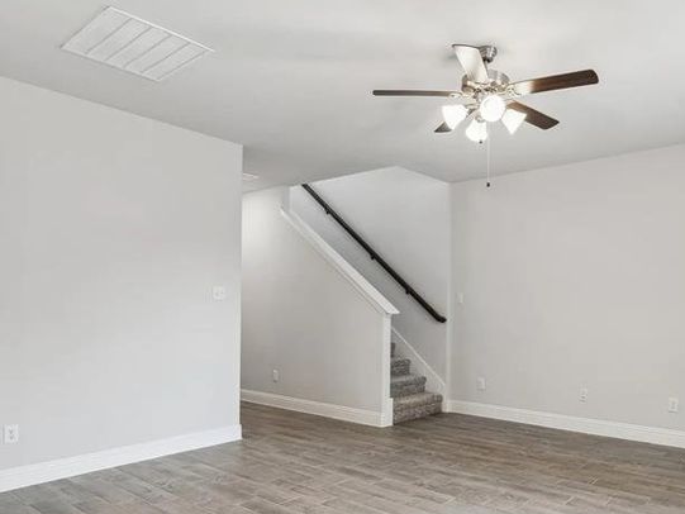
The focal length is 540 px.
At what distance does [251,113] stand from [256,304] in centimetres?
312

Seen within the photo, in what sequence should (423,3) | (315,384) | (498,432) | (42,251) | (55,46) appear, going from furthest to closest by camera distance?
(315,384) → (498,432) → (42,251) → (55,46) → (423,3)

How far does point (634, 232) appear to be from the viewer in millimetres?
4673

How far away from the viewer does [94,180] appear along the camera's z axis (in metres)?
4.33

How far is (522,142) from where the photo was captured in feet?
15.1

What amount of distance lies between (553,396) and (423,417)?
1432 mm

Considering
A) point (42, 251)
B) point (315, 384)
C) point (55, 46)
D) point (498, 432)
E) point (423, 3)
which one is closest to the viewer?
point (423, 3)

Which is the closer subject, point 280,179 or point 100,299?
point 100,299

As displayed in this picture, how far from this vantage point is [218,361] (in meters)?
4.92

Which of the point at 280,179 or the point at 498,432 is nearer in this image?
the point at 498,432

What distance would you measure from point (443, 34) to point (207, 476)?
3.27 metres

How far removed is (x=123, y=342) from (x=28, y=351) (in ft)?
2.00

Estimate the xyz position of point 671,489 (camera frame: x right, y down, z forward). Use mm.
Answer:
(2205, 1561, 3200)

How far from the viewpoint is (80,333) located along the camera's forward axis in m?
4.15

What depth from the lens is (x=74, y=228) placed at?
13.8 ft

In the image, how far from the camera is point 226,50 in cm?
327

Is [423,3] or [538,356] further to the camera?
[538,356]

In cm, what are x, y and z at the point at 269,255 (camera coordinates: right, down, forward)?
(-85, 0, 676)

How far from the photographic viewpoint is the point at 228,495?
11.4 feet

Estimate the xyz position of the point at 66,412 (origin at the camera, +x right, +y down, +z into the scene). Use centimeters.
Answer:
(-189, 110, 404)

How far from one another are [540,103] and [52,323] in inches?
146

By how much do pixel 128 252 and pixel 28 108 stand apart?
3.69ft

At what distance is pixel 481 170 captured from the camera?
18.3 feet
